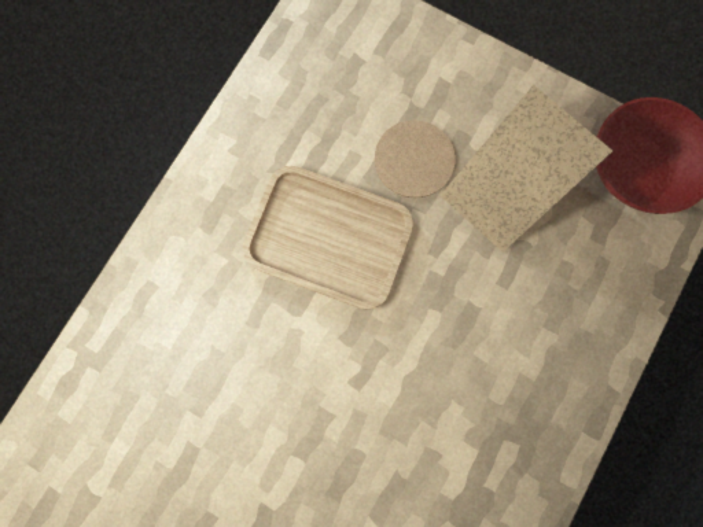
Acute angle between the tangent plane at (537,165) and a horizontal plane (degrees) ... 48 deg
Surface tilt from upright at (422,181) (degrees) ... 90 deg
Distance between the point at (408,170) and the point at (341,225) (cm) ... 11 centimeters
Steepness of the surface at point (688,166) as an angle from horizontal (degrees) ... 48 deg
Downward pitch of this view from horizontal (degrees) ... 81 deg
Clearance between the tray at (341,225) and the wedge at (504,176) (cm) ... 5 centimeters
